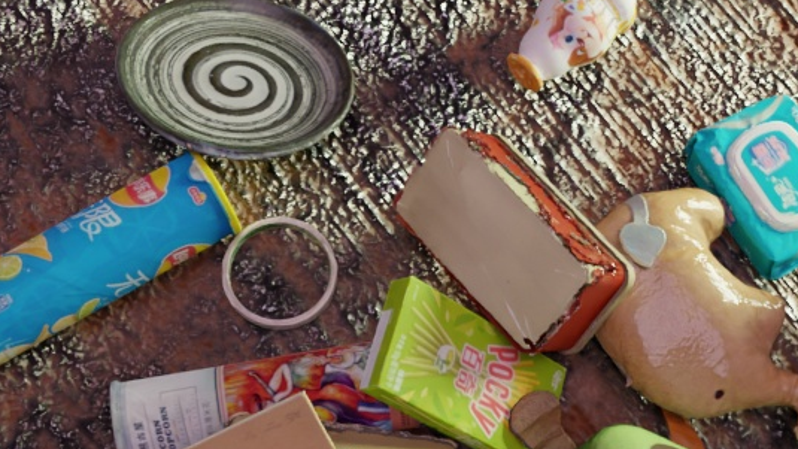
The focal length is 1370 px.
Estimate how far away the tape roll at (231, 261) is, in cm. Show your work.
Endpoints: (220, 273), (339, 273)
True span: about 8.9 cm
Span in pixels = 339 - 220 = 119 px
Depth = focal length * true span / span in pixels = 1370 * 8.9 / 119 = 102.5 cm
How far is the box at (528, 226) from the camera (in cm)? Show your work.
Endpoints: (423, 159), (598, 327)
True span: about 17.2 cm
Span in pixels = sqrt((598 - 423)^2 + (327 - 159)^2) = 243 px
Depth = focal length * true span / span in pixels = 1370 * 17.2 / 243 = 97.0 cm
